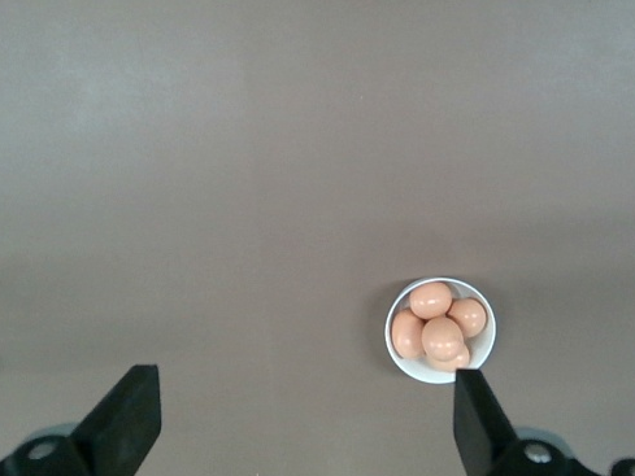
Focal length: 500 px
Which side of the gripper jaws is the white bowl at (481, 344) on in the image, right or left?
right
Which sideways direction, as seen in the image, moves the gripper away from the brown egg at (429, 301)?
left
Would a 0.52 m advance along the gripper axis leave the fingertips short of the level of the white bowl at (481, 344)?
no
